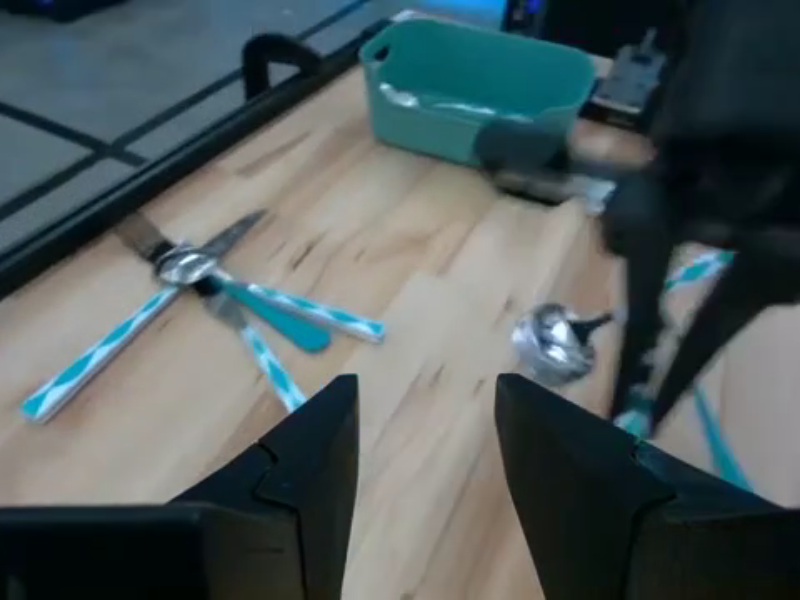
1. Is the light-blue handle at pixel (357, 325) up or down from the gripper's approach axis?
Down.
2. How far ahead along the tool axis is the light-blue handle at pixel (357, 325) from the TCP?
0.235 metres.
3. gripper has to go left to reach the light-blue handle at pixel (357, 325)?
Yes.
